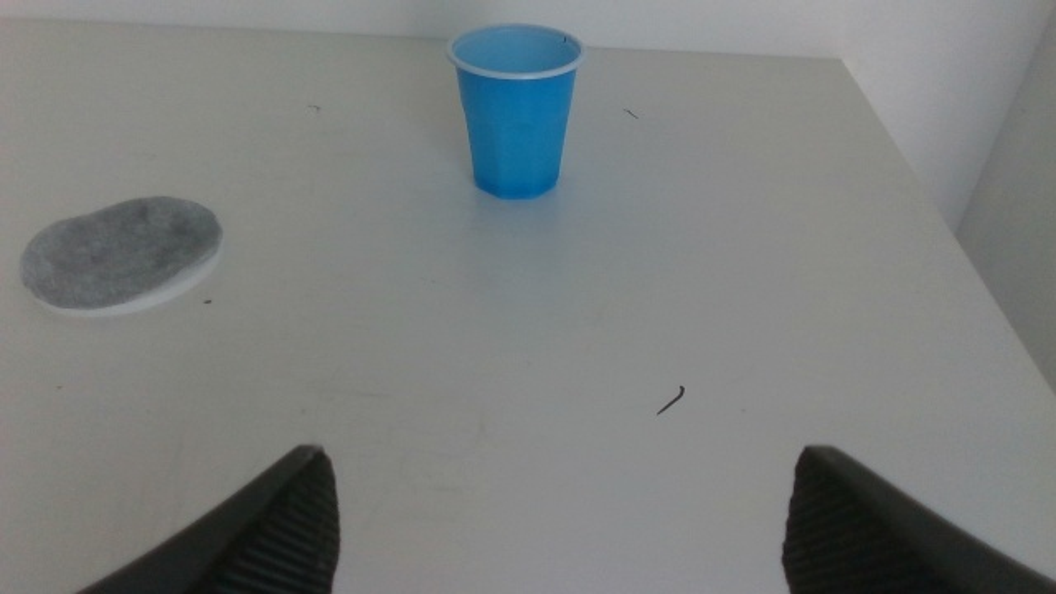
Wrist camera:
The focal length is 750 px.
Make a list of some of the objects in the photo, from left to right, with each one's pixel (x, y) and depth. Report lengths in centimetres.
1. gray oval sponge: [122, 253]; 37.2 cm
2. blue plastic cup: [517, 81]; 37.3 cm

